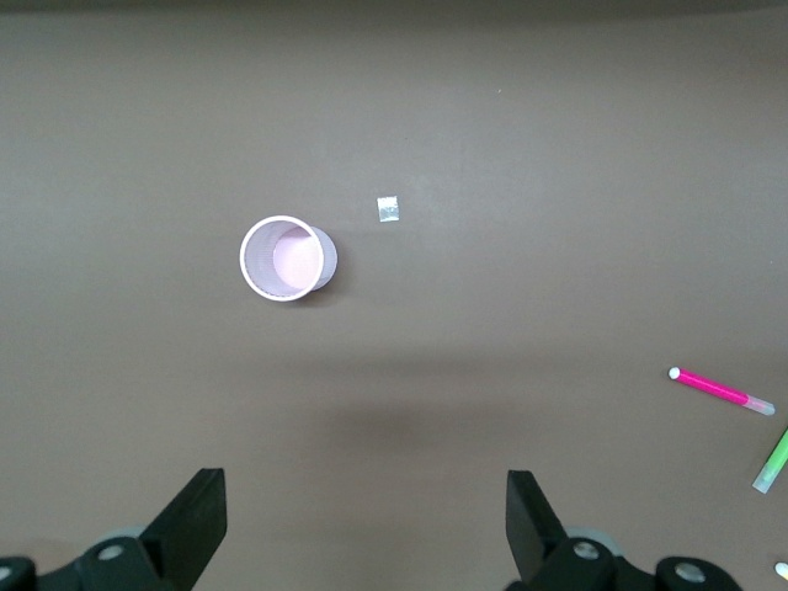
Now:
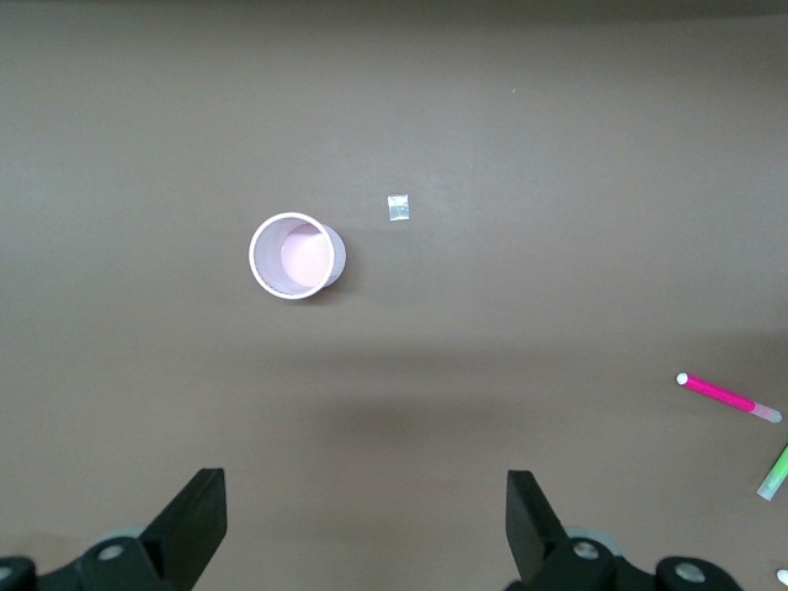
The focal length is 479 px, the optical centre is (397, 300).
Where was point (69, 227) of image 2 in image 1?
[64, 235]
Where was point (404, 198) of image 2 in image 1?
[393, 200]
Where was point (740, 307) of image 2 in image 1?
[730, 301]
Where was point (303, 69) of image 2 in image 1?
[291, 75]
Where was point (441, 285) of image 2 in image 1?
[432, 284]
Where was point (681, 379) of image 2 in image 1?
[673, 374]
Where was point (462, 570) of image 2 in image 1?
[459, 569]
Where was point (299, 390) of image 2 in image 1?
[294, 392]
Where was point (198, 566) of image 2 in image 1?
on the gripper
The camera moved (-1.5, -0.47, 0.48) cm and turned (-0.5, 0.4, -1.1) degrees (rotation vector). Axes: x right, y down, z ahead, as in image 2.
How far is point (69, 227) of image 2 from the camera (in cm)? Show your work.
In image 1: (64, 235)
Lens distortion: small
Without the rotation = (64, 235) rotated by (0.5, -0.4, 1.1) degrees = (60, 224)
Parallax in x = 60 - 69 = -9 px, too small to triangulate
Depth ~ 60.6 cm
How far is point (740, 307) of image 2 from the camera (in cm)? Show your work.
In image 1: (730, 301)
Lens distortion: small
Without the rotation = (730, 301) rotated by (0.5, -0.4, 1.1) degrees = (725, 303)
Parallax in x = 725 - 740 = -15 px
Pixels from centre = 725 - 397 = 328 px
Depth = (focal length * move right - pixels from centre * move ahead) / parallax = (479 * (-1.5) - 328 * 0.48) / (-15) = (-718.5 - 157.44) / (-15) = -875.94 / (-15) = 58.4 cm
